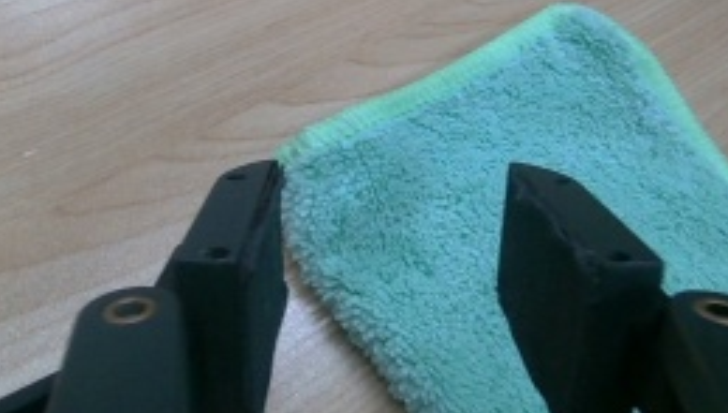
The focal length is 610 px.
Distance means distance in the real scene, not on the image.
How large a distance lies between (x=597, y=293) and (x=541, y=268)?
15mm

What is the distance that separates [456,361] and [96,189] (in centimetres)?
9.4

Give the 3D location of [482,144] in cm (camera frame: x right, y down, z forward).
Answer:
(3.2, -1.7, 16.5)

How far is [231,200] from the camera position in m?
0.090

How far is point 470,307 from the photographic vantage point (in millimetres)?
138

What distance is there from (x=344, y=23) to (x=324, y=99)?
3.1 centimetres

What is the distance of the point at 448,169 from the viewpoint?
156 mm

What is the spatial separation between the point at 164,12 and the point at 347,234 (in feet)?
0.305

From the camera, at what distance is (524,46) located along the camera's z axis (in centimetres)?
17.8

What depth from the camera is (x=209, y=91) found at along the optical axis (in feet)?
0.549

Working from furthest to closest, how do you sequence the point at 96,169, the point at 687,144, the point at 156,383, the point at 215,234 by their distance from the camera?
the point at 687,144
the point at 96,169
the point at 215,234
the point at 156,383

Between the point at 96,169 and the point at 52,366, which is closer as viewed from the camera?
the point at 52,366

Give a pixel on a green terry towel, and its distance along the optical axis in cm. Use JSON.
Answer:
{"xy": [456, 220], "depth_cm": 15.0}

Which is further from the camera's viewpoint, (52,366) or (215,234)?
(52,366)

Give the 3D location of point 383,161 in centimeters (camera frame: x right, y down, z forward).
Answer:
(0.5, -1.1, 14.5)

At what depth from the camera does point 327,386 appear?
0.136 meters

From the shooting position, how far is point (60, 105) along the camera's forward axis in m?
0.155

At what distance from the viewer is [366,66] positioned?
0.606 feet
